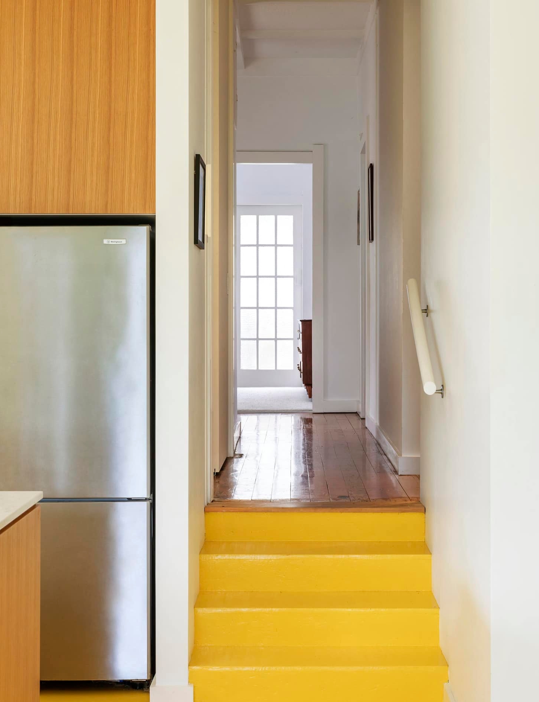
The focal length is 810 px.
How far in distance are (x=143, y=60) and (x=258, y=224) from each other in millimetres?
7291

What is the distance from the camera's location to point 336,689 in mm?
2612

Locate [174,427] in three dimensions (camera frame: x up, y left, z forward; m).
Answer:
(-0.24, 0.30, 2.62)

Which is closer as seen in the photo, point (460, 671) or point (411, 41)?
point (460, 671)

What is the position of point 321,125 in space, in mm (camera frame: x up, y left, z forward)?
(1943, -453, 7025)

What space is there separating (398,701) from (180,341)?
136 cm

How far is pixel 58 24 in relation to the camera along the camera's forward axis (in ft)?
8.65

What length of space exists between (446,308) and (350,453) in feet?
7.49

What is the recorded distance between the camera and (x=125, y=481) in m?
2.63

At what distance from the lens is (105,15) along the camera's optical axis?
263cm

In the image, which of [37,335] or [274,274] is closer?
[37,335]

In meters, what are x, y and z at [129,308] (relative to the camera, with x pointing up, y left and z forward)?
(0.14, 0.45, 2.61)

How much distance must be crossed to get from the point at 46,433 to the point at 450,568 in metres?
1.37

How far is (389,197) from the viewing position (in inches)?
188

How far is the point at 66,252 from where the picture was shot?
2620mm

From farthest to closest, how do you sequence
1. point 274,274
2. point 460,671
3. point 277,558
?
point 274,274
point 277,558
point 460,671

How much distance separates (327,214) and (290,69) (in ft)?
4.15

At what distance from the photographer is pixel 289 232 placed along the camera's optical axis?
989 centimetres

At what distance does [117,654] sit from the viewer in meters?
2.66

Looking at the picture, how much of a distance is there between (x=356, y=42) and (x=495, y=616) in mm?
5518

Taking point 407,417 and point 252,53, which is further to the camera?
point 252,53

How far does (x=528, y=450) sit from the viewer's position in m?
2.04

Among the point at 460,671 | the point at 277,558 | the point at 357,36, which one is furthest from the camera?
the point at 357,36
